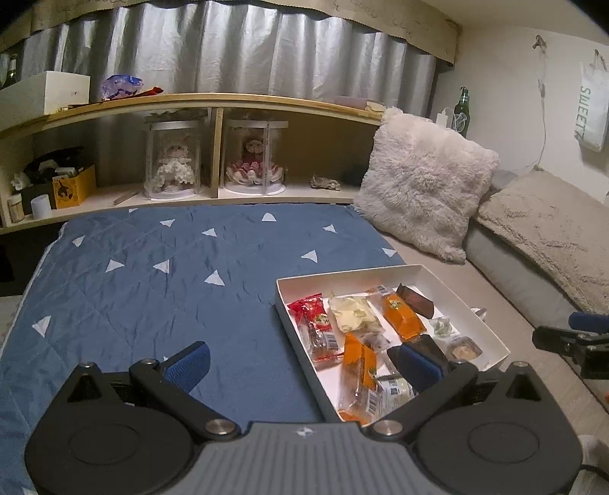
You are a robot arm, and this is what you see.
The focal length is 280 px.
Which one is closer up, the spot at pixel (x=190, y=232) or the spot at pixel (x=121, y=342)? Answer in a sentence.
The spot at pixel (x=121, y=342) is nearer the lens.

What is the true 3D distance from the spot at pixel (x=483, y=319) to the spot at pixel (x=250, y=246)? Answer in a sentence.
I get 54.0 cm.

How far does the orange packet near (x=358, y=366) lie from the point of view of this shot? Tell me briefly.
Depth: 33.6 cm.

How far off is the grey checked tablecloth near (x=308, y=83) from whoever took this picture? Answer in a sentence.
There isn't a grey checked tablecloth in this view.

